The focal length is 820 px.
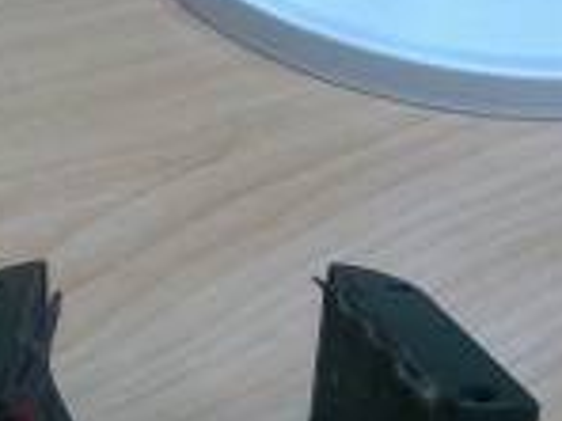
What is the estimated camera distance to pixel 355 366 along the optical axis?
0.312 feet

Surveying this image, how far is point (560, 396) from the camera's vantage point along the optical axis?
0.168 m

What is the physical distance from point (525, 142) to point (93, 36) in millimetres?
118

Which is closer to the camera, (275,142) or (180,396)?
(180,396)

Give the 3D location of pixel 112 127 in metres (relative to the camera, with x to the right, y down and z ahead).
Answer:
(-0.043, -0.021, 0.206)

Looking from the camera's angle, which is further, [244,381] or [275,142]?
[275,142]

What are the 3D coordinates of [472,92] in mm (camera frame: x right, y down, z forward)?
(46, -29, 227)

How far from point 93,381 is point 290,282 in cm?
4.9

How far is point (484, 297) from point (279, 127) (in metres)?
0.066

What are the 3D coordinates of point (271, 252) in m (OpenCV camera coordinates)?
(-0.003, 0.009, 0.184)

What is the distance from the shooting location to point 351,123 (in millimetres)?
221

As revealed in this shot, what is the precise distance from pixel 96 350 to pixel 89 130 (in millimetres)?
68

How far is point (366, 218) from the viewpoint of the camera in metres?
0.196

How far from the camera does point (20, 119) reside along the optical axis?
0.668 ft

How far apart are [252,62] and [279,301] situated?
0.277ft

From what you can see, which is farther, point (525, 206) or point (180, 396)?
point (525, 206)

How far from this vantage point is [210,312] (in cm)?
16.9

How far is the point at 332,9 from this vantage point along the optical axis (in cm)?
23.6

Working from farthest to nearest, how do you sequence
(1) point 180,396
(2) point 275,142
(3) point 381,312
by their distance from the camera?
1. (2) point 275,142
2. (1) point 180,396
3. (3) point 381,312

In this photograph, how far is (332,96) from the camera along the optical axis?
0.228 metres

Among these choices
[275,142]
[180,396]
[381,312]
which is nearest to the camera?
[381,312]

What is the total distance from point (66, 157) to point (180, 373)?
6.8 cm

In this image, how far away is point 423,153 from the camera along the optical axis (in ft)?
0.708
